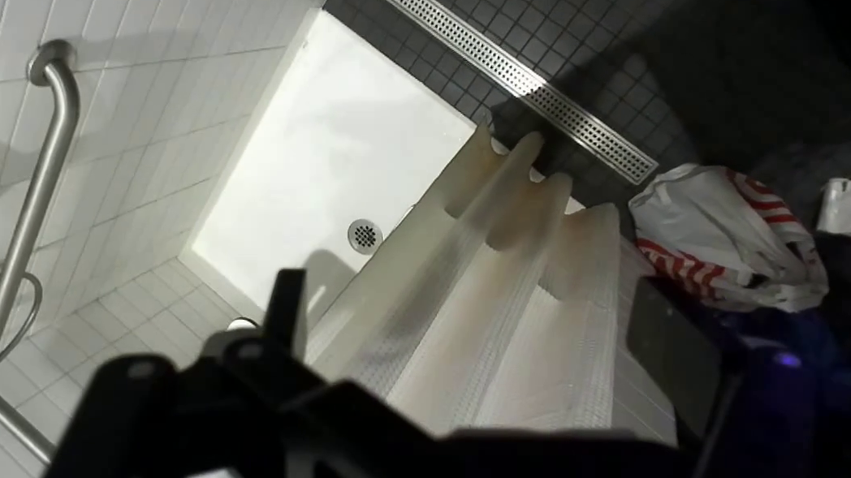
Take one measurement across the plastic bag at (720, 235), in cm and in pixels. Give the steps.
Physical span ≈ 45.6 cm
Opposite edges: (647, 186), (819, 302)
Apparent span = sqrt((819 - 647)^2 + (302 - 186)^2) = 207 px
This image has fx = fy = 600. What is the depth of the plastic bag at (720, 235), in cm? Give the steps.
Distance from the camera = focal length * physical span / apparent span = 600 * 45.6 / 207 = 132.2 cm
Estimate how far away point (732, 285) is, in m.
1.317
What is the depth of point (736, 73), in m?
1.378
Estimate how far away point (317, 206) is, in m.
1.906
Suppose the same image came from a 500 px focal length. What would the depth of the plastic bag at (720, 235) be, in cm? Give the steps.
Distance from the camera = focal length * physical span / apparent span = 500 * 45.6 / 207 = 110.1 cm
